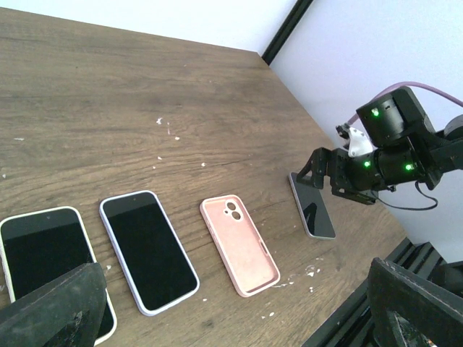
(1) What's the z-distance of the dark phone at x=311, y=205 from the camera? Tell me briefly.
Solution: It's 56.0 cm away.
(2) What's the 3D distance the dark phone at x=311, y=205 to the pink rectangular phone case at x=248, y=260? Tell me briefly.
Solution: roughly 20.9 cm
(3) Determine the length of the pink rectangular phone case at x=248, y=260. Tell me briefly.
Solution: close to 15.3 cm
